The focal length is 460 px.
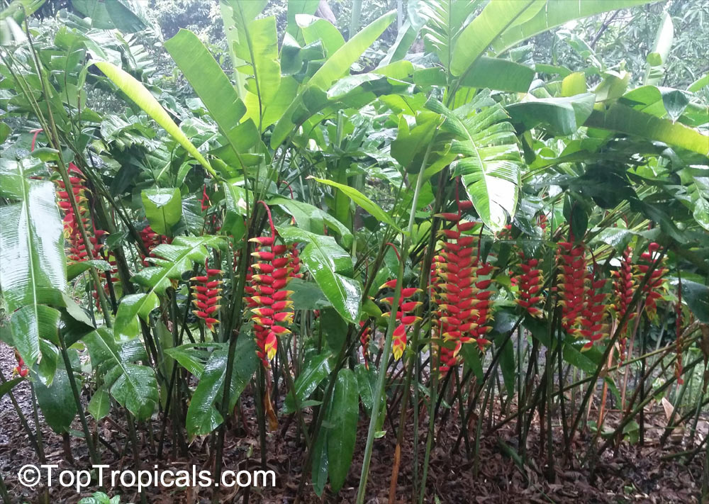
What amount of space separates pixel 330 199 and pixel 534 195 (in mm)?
582

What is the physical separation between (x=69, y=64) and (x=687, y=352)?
257 cm

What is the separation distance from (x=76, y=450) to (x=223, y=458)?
652 millimetres

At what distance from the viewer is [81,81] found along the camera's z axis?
47.1 inches

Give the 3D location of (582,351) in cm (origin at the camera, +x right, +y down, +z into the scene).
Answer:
(70, 31, 142)

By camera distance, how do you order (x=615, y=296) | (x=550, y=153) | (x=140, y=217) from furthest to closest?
(x=140, y=217) > (x=615, y=296) > (x=550, y=153)

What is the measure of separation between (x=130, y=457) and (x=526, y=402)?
1.51m

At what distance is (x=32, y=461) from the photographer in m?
1.79

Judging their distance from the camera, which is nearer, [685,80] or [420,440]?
[420,440]

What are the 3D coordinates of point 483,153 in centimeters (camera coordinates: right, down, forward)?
(21, -16, 77)

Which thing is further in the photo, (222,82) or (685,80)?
(685,80)

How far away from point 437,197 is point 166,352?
2.53ft

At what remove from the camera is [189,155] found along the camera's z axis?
1.34 metres

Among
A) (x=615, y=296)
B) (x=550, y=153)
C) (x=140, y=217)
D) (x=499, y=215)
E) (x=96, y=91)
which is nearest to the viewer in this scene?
(x=499, y=215)

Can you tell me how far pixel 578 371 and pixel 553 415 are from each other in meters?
0.31

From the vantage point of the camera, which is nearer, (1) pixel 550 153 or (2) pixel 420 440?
(1) pixel 550 153

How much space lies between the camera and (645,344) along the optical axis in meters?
1.96

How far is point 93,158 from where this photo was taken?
6.01 feet

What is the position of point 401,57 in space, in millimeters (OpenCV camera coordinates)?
(121, -498, 1186)

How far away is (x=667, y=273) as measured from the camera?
139 cm

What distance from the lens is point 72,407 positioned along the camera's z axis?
1.25 meters

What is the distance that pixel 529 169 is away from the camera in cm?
115

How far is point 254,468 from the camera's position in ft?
5.29
